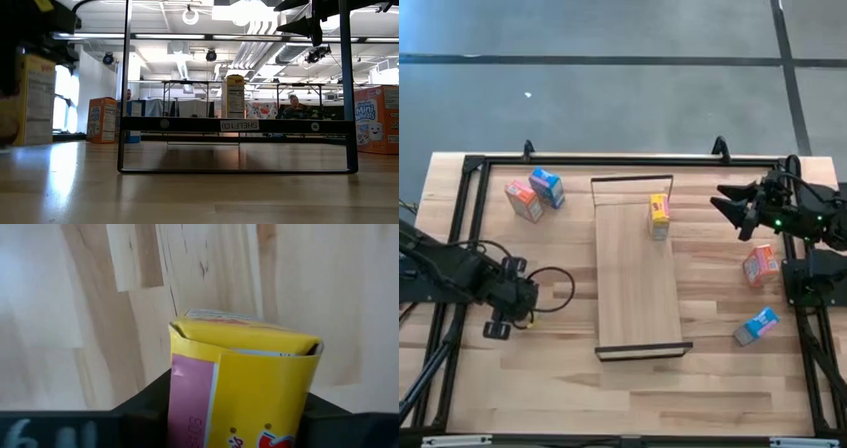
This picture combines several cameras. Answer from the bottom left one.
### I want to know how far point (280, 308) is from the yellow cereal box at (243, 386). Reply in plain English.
Close to 0.151m.

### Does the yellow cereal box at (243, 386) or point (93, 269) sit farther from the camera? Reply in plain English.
Point (93, 269) is further away.

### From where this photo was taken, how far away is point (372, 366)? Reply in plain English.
The depth is 0.193m.

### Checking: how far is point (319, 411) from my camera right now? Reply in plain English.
About 0.059m from the camera.

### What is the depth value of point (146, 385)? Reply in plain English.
Roughly 0.203m.

